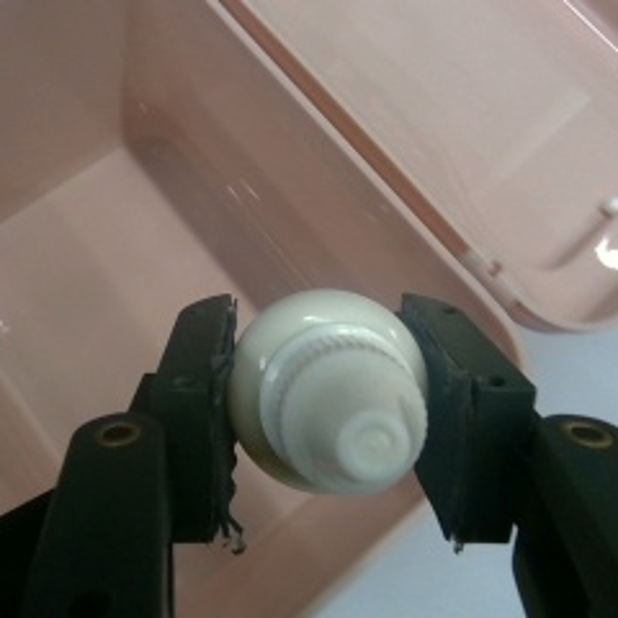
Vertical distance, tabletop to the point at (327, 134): 11.6 cm
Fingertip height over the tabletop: 16.8 cm
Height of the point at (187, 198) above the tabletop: 0.0 cm
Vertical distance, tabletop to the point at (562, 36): 7.9 cm
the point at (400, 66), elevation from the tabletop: 6.1 cm
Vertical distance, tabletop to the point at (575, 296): 9.7 cm
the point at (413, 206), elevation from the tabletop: 11.6 cm
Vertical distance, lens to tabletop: 27.7 cm
